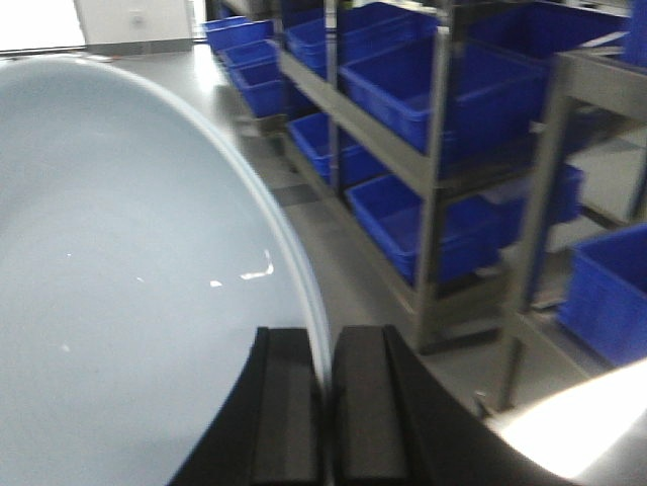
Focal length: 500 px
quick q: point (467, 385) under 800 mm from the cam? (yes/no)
no

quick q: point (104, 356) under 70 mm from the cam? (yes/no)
no

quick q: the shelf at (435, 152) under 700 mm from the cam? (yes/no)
no

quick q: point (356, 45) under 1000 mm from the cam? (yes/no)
no

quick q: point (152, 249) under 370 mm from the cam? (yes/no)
yes

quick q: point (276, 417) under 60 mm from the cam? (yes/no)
no

